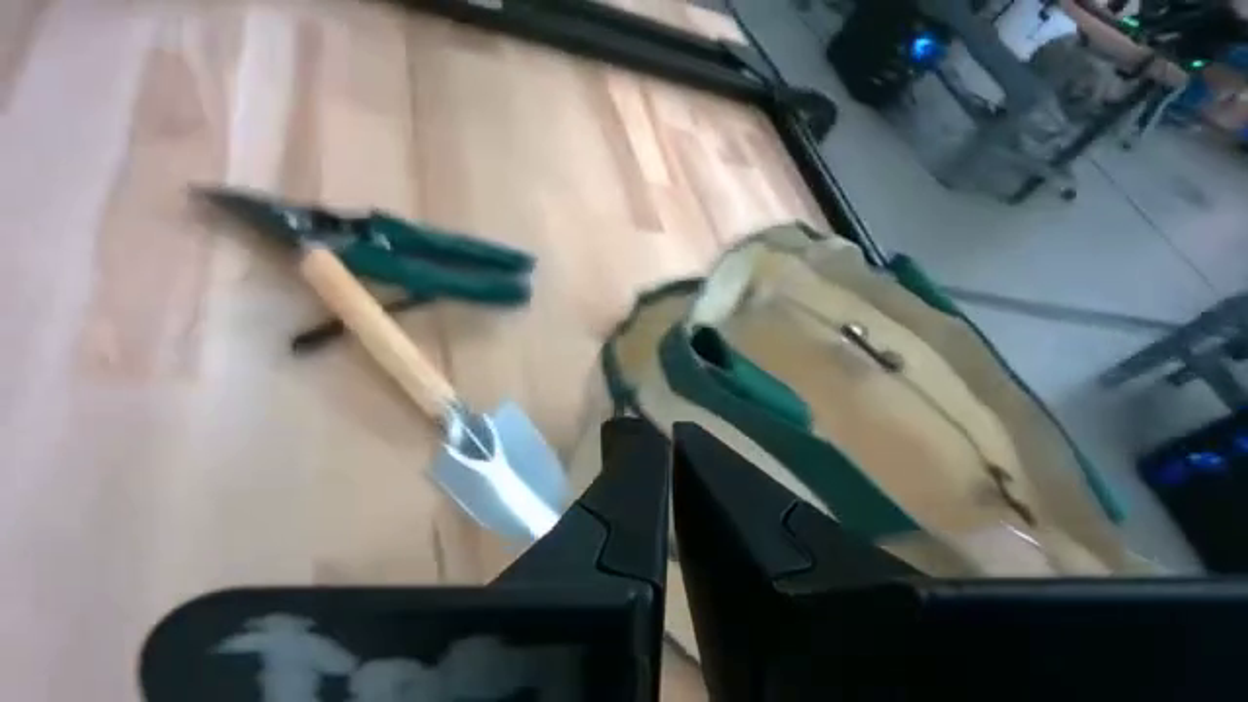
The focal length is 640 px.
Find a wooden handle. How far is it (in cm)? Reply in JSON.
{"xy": [392, 350], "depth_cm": 27.9}
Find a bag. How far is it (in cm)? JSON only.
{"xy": [808, 351], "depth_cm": 23.2}
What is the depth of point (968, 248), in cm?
267.8
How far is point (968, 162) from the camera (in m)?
2.933
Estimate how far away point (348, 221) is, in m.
0.317
